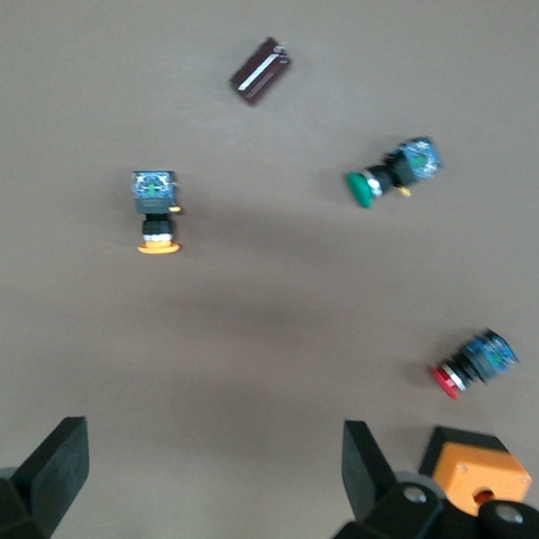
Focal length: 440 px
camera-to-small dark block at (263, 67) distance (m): 0.377
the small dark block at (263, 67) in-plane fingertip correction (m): right 0.027, up 0.211
